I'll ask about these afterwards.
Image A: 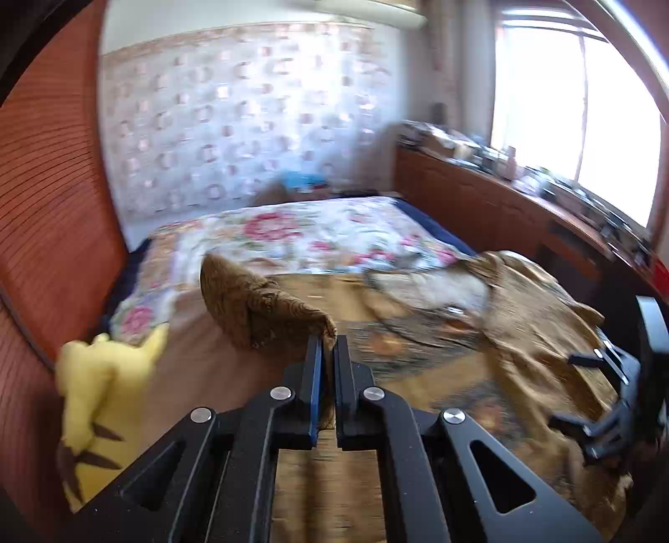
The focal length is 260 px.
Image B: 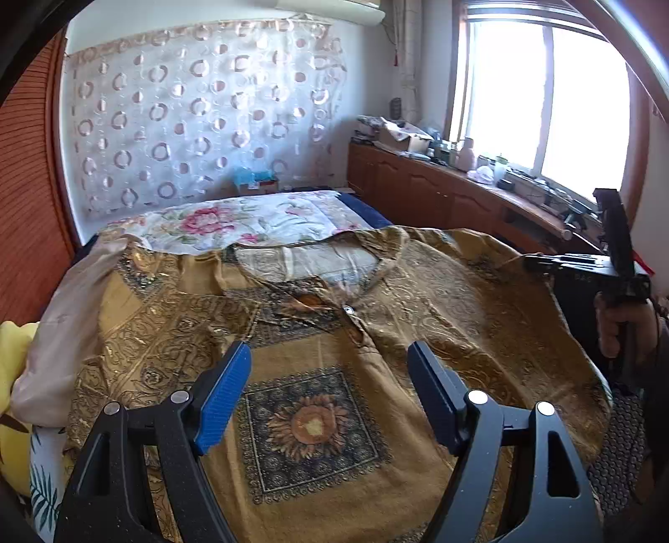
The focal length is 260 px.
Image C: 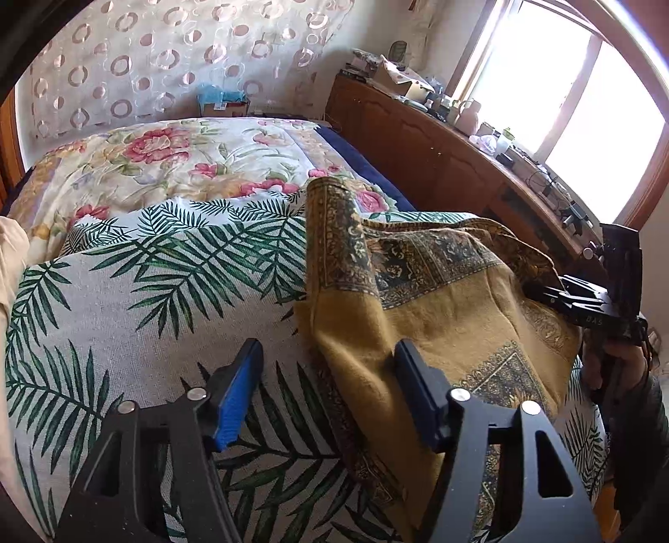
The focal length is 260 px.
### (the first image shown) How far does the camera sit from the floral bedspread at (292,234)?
109 cm

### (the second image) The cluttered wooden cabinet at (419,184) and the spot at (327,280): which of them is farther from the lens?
the cluttered wooden cabinet at (419,184)

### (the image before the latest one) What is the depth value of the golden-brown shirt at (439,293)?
32 cm

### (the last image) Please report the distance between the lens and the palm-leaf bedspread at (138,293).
12 cm

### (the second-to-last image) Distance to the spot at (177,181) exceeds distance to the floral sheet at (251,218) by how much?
52 cm

